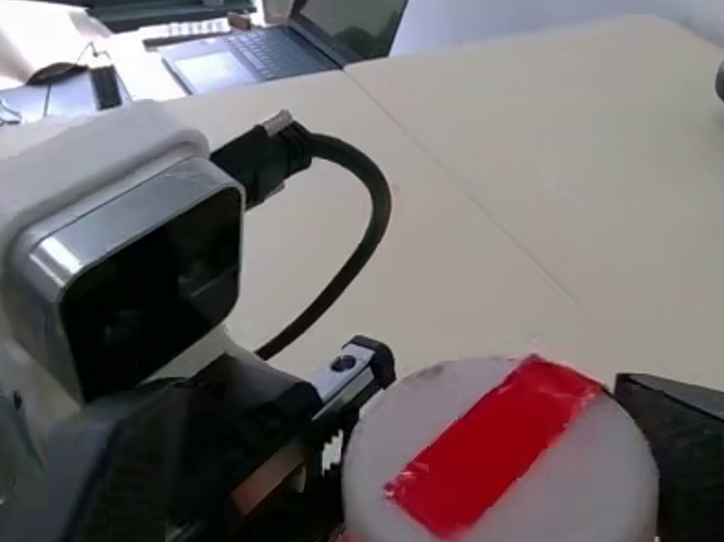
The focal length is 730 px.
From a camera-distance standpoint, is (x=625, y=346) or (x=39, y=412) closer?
(x=39, y=412)

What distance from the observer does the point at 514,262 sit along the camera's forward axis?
0.49 metres

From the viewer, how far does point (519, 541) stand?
8.0 centimetres

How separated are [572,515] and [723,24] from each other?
85.1cm

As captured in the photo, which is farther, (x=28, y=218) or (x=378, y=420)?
(x=28, y=218)

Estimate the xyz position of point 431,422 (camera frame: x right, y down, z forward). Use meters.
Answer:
(0.009, 0.020, 0.095)

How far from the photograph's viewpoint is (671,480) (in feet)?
0.28

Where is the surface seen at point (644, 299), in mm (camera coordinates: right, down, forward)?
(177, 18, 457)

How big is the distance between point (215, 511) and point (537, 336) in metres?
0.32

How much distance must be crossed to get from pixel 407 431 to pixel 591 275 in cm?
41.1

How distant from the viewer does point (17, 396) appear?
17.9 cm

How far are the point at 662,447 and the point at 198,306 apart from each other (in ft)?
0.31

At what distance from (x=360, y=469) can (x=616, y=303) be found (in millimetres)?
397

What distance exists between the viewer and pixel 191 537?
13.4cm

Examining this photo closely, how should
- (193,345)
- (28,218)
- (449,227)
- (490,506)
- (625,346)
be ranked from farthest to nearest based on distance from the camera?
(449,227), (625,346), (193,345), (28,218), (490,506)

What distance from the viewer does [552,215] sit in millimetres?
539

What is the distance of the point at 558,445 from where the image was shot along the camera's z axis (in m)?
0.09

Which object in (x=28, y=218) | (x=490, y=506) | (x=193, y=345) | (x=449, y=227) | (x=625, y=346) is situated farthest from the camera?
(x=449, y=227)

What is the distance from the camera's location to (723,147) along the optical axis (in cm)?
61.9

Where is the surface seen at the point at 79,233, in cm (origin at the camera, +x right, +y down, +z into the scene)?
(-4.8, -0.6, 12.3)

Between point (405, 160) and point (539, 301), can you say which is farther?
point (405, 160)

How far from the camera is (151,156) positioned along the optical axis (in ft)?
0.45

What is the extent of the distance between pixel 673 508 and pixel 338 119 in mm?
626
